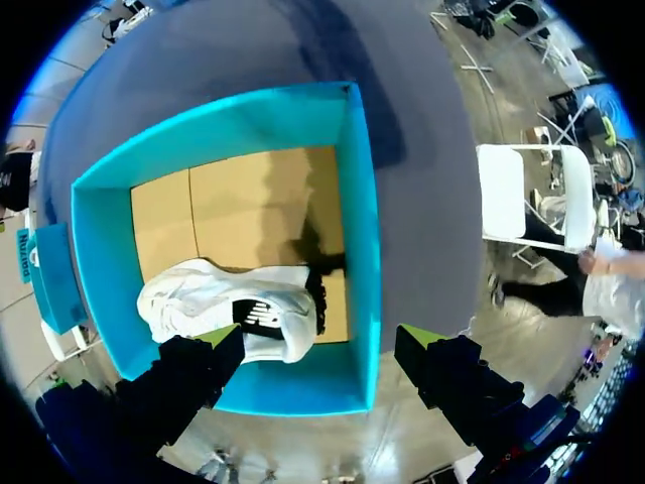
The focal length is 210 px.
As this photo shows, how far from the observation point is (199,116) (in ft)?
0.405

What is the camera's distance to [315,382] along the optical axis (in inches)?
8.49

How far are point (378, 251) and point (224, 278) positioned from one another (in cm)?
18.1

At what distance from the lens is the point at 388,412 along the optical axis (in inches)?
53.23

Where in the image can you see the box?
[358, 201]

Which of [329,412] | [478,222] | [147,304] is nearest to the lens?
[329,412]

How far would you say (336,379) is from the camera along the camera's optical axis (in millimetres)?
221

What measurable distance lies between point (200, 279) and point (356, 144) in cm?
22.9

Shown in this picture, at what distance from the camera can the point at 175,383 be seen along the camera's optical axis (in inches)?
1.89

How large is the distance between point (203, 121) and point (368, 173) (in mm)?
141

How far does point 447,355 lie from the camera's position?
6.5 cm

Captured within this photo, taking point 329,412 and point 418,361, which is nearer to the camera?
point 418,361

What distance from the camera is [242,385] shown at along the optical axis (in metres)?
0.206

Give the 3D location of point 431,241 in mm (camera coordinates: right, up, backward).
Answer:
(163, 8, -283)

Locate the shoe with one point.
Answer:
(232, 304)

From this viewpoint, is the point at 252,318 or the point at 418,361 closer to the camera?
the point at 418,361

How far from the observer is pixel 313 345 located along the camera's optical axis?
0.300 meters

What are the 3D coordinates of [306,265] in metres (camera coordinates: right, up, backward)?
(-0.018, -0.025, -0.282)

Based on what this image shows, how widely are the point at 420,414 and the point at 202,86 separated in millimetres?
2464
